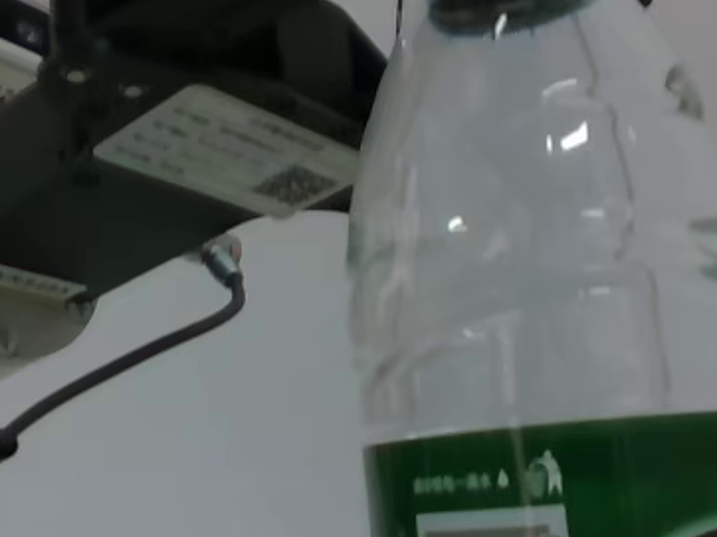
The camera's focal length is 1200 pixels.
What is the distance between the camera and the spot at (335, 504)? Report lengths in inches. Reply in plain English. Looking through the camera, the spot at (335, 504) is about 34.6 in away.
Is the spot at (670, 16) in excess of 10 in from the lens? yes
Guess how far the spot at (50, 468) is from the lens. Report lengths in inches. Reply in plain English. The depth at the spot at (50, 468) is 31.0 in.
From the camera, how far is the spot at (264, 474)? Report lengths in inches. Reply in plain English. In this image, the depth of the spot at (264, 474) is roughly 33.7 in.
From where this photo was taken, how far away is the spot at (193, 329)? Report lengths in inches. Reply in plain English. The z-distance from the camera to the spot at (193, 329) is 32.2 in.
